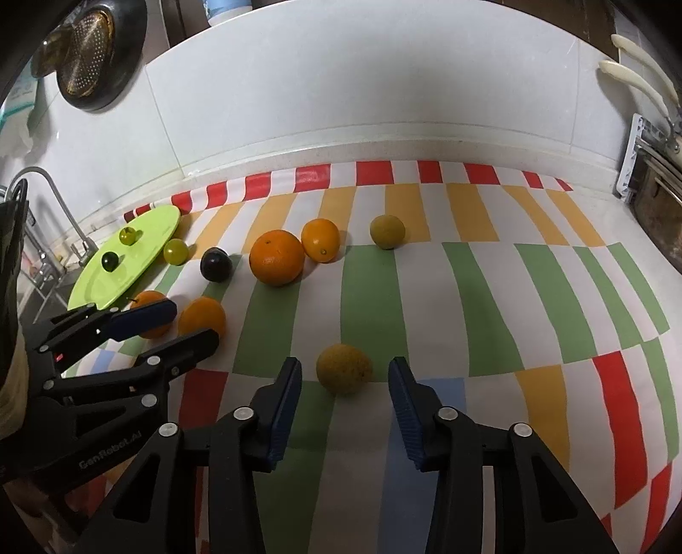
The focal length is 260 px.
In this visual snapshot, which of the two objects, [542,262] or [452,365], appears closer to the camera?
[452,365]

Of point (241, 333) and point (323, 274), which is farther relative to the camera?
point (323, 274)

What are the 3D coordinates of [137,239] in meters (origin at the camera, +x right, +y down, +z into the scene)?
(-0.311, -0.080, 0.299)

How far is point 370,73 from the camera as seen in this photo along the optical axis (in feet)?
0.722

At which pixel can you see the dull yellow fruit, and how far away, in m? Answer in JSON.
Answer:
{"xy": [343, 369], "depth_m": 0.123}

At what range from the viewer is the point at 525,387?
117mm

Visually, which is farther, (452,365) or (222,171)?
(222,171)

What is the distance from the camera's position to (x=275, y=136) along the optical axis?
0.285m

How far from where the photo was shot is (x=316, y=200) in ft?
0.904

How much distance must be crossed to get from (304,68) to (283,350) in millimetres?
299

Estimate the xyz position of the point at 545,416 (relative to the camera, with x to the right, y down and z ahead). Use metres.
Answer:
(0.112, 0.069, 0.103)

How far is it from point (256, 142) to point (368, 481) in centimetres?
36.9

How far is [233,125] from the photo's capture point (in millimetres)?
268

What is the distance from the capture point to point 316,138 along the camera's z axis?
0.286 m

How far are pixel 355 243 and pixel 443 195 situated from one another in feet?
0.393

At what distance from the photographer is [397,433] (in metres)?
0.116

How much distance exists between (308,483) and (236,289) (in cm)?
15.3

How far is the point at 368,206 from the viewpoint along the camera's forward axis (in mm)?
254
